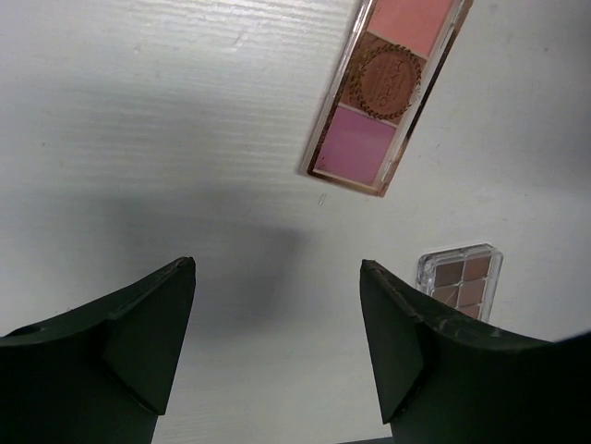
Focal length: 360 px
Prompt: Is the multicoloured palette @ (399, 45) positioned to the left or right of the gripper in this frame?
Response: Right

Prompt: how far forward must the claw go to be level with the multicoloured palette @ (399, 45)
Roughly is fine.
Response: Approximately 0.08 m

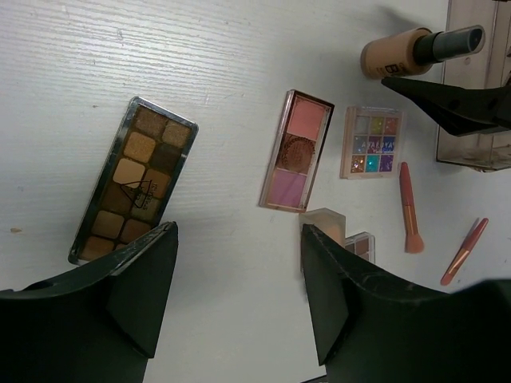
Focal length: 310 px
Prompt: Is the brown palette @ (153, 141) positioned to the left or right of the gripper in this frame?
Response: Left

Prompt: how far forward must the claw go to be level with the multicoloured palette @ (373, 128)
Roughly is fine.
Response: Approximately 0.17 m

